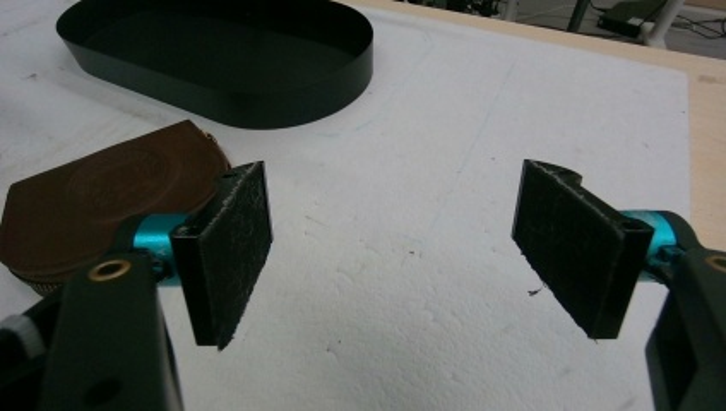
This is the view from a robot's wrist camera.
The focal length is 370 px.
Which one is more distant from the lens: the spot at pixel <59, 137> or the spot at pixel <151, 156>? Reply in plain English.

I think the spot at pixel <59, 137>.

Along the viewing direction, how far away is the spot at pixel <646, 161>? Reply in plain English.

About 23cm from the camera.

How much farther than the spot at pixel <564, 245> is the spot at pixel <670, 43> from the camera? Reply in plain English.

Just about 146cm.

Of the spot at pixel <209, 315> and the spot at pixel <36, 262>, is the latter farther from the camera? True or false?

True

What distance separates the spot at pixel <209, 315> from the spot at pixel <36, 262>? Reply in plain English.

roughly 14cm

